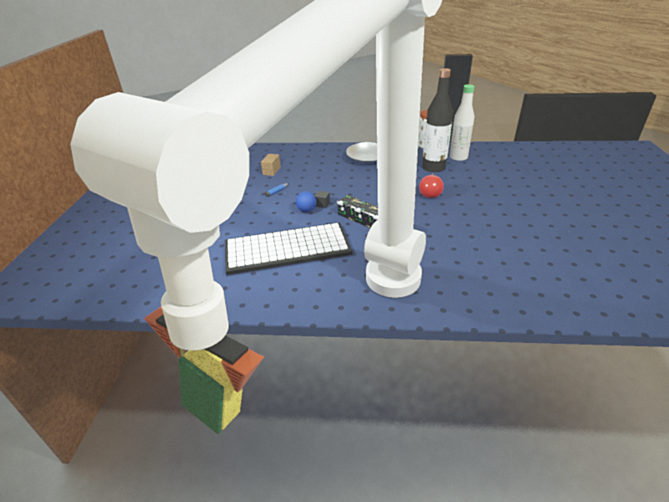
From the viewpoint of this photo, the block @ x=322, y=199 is 1196 millimetres away.
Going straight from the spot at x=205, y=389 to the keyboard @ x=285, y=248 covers 599 millimetres.
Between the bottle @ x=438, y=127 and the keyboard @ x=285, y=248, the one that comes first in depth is the keyboard.
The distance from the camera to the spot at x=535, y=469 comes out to 1215 millimetres.
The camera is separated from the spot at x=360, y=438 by 1307 millimetres.
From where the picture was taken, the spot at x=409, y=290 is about 903 millimetres away.
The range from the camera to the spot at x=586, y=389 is 1415 millimetres.
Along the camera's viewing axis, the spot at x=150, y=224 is 336 millimetres out.
